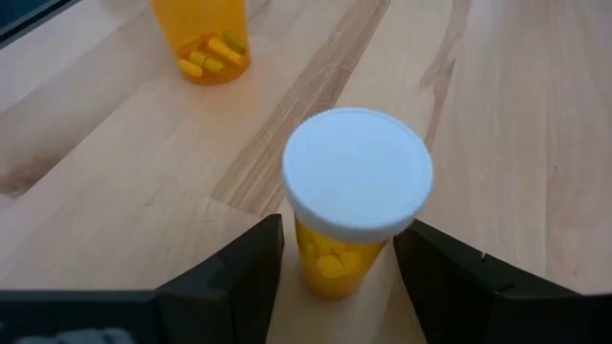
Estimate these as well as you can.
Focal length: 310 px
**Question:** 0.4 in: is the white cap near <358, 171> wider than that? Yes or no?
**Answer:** yes

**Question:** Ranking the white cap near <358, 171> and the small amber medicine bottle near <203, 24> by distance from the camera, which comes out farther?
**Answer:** the small amber medicine bottle

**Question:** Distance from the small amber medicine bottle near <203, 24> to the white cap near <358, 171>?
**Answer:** 4.5 in

